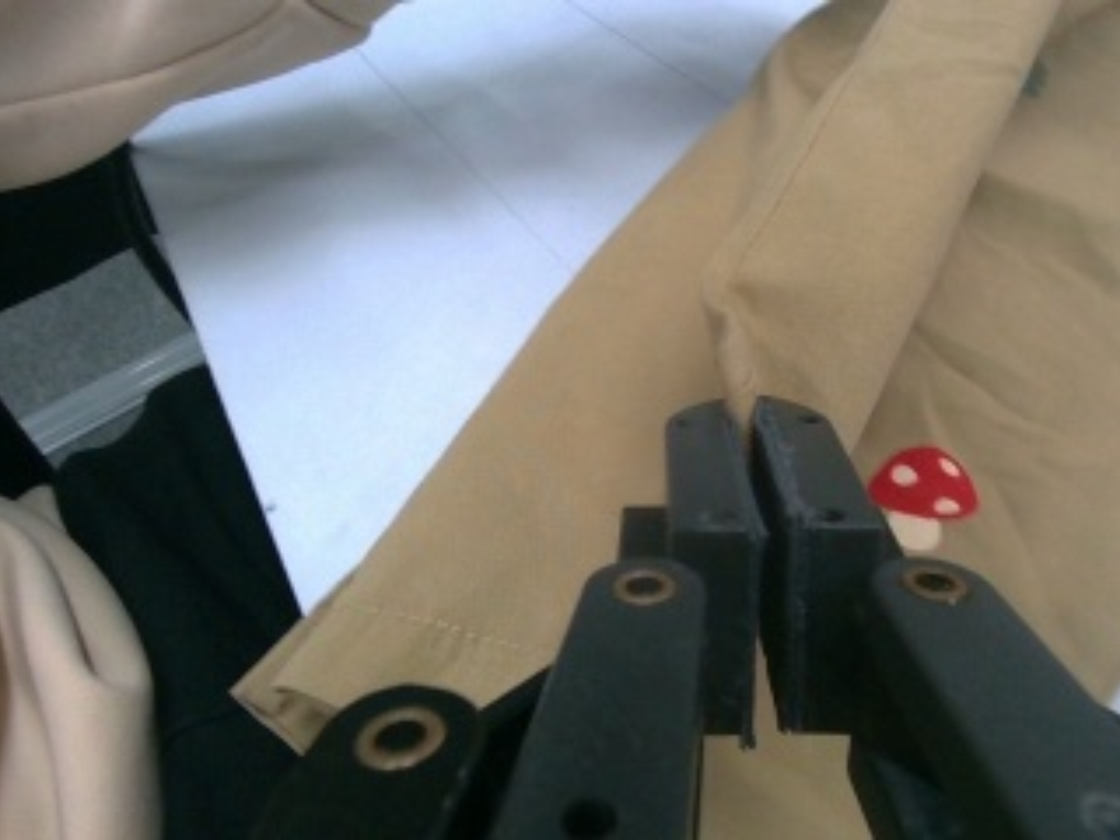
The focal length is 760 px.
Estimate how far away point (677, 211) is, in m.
0.24
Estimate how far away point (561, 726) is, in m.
0.05
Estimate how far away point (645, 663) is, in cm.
6.1
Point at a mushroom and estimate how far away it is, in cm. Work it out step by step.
Position in the image: (922, 488)
Endpoints: (890, 460), (944, 520)
Apparent span = √((944 - 890)² + (520 - 460)²) = 81 px
Actual span ≈ 1.8 cm
Distance from the camera = focal length × actual span / apparent span = 760 × 1.8 / 81 = 16.9 cm
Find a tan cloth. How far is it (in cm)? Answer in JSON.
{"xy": [40, 680], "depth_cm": 23.5}
